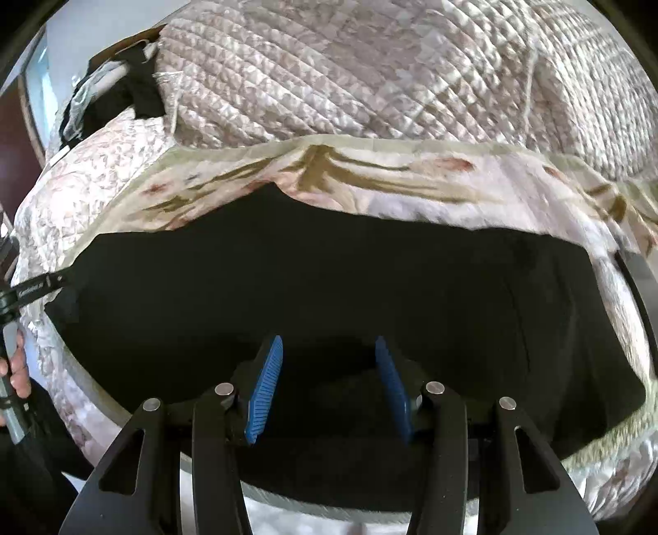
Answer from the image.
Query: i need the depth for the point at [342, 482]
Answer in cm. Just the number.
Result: 8.9
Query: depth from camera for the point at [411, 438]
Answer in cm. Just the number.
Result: 6.2
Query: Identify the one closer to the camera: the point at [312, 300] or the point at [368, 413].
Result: point at [368, 413]
